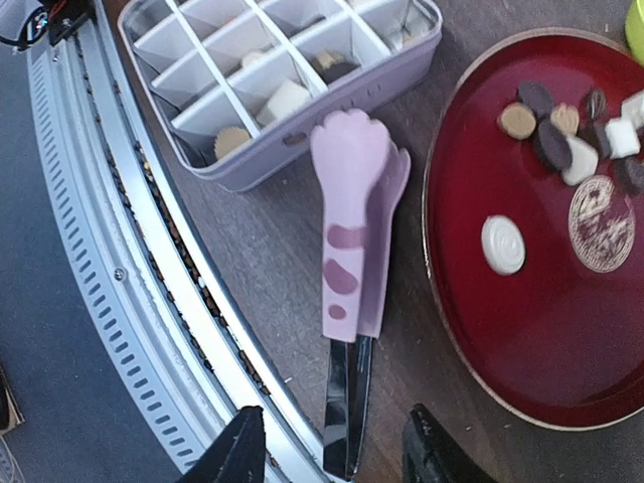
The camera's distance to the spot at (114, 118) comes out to 253mm.
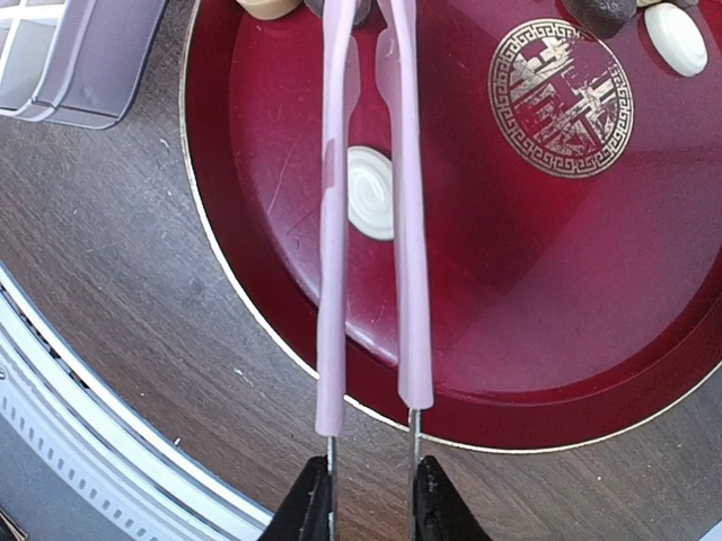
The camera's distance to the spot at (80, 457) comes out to 191mm.
